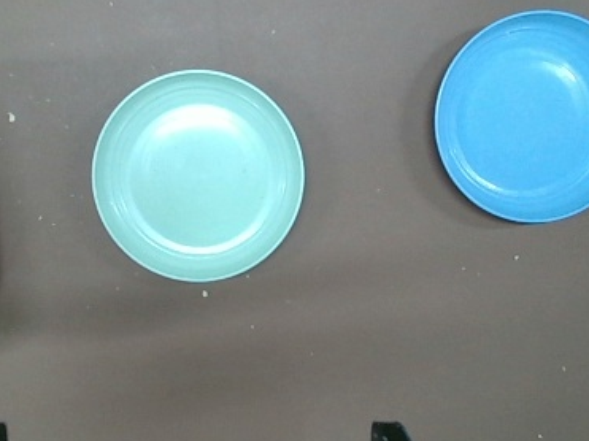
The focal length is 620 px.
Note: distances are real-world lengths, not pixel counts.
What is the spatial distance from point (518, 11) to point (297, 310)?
0.36 metres

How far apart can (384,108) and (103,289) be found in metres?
0.33

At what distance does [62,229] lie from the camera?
0.58 meters

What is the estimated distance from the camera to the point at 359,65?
591 mm

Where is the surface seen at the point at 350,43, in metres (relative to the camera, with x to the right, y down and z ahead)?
(0.052, -0.168, 0.587)

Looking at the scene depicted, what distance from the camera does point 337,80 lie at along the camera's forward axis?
0.59 metres

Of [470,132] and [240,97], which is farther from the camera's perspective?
[470,132]

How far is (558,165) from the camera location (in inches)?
24.23

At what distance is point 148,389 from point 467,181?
37.3cm

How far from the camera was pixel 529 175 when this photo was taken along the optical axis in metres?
0.61

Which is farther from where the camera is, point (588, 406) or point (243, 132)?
point (588, 406)

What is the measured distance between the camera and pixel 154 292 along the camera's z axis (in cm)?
60.0

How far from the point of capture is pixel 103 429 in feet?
2.01

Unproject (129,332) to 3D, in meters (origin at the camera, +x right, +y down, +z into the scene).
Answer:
(-0.165, 0.112, 0.603)

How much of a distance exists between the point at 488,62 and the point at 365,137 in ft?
0.43

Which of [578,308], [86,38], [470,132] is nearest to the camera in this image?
[86,38]

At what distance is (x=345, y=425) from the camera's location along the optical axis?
642 millimetres

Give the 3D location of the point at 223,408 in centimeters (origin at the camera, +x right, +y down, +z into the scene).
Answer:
(-7.3, 19.1, 62.5)

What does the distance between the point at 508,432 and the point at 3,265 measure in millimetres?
540

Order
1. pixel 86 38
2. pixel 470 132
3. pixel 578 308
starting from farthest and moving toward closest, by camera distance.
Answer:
pixel 578 308
pixel 470 132
pixel 86 38

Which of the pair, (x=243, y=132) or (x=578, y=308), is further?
(x=578, y=308)

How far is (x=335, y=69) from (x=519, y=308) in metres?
0.30

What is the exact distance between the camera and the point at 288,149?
57.6cm
